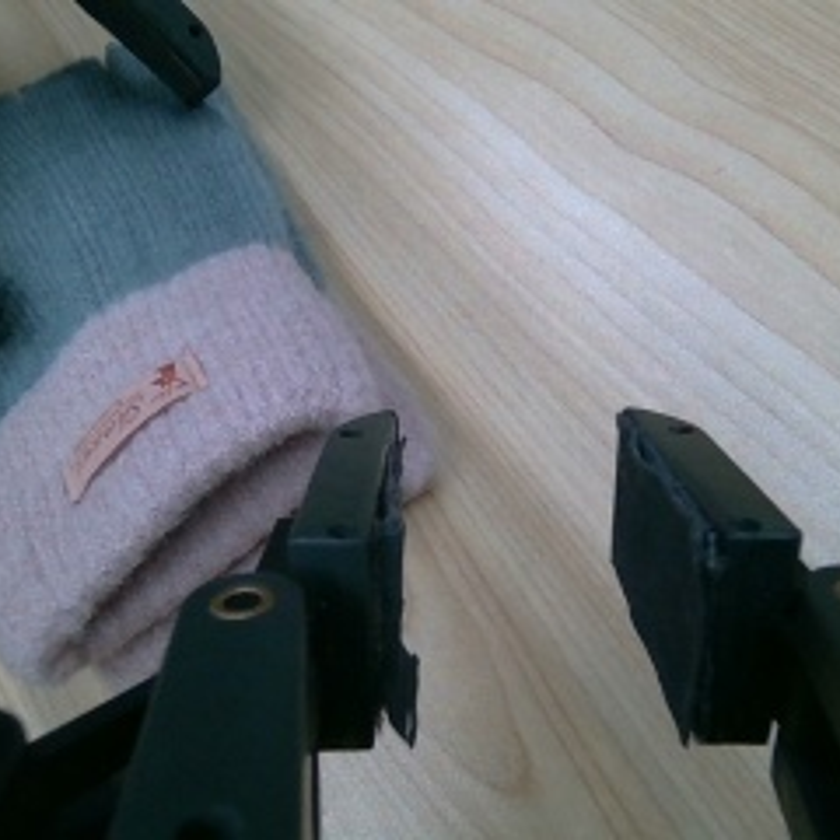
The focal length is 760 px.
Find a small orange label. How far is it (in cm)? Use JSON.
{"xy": [176, 376], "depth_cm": 14.2}
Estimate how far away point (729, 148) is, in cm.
18.2
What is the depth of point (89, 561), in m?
0.133
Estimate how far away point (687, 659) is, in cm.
7.6
